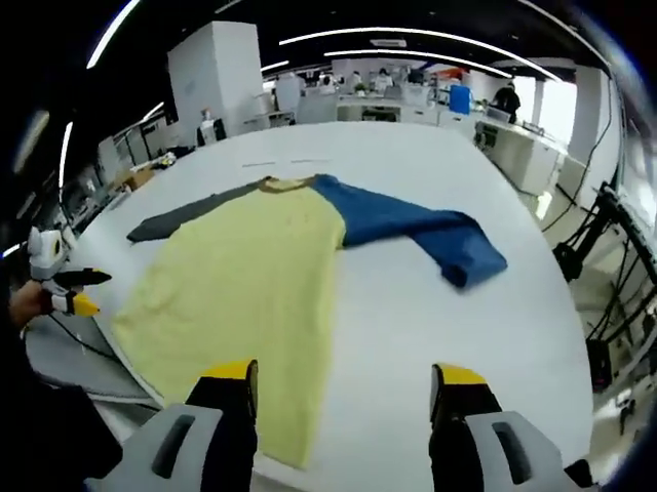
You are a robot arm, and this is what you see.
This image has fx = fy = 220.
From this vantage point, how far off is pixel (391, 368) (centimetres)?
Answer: 16.2 centimetres
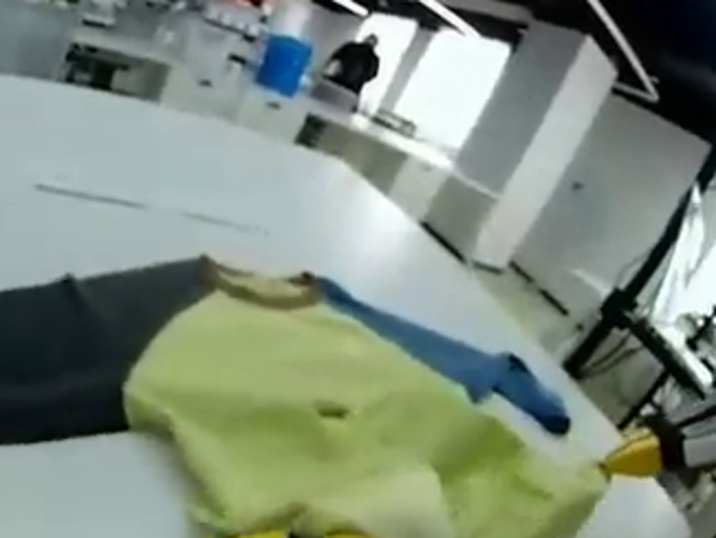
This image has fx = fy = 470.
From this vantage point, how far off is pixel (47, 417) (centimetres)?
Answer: 19.5 centimetres
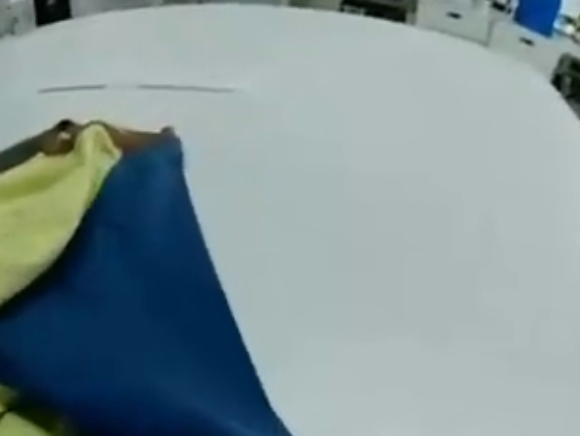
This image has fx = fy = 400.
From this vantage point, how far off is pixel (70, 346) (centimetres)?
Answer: 13.9 centimetres
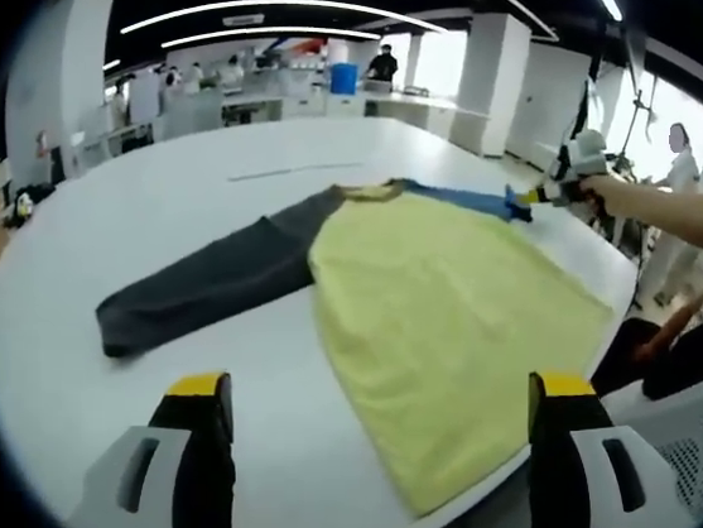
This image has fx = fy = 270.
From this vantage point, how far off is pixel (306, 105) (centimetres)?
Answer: 204.5 centimetres
